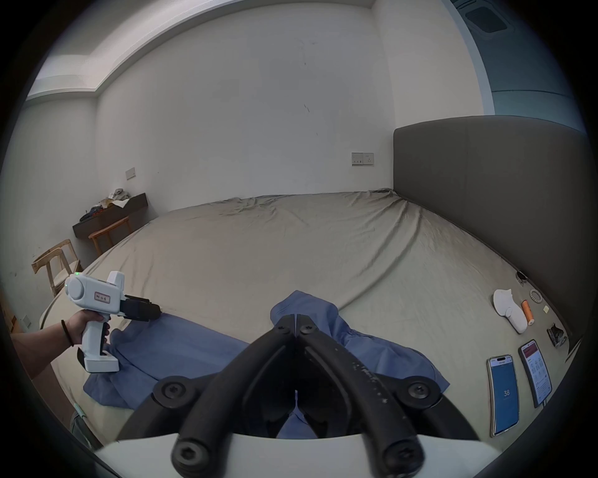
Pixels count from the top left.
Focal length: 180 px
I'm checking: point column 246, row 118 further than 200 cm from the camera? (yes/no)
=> No
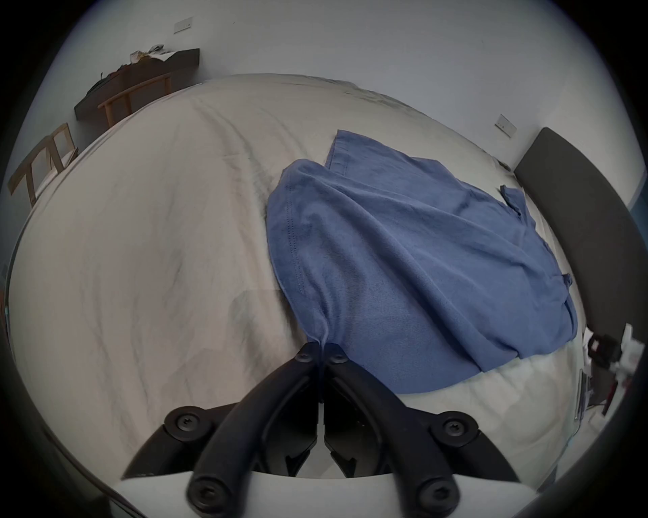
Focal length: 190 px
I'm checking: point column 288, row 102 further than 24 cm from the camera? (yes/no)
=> Yes
